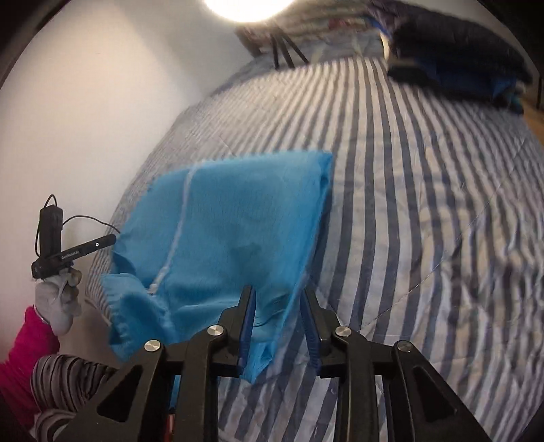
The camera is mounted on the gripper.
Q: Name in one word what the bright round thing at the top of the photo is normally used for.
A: Lighting
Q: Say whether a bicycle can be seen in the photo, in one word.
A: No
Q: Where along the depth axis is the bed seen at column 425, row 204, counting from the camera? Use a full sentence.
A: From where the picture was taken, the bed seen at column 425, row 204 is about 14 centimetres away.
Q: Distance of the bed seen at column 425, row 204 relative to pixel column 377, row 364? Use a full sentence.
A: Measured in 3D, the distance from pixel column 377, row 364 to the bed seen at column 425, row 204 is 14 centimetres.
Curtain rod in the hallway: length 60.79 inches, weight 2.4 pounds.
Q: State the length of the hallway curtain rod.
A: 60.79 inches
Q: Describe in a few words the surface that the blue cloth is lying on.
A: A grey-and-white striped fabric
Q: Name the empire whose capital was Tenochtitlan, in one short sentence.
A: Tenochtitlan was the capital of the Aztec Empire.
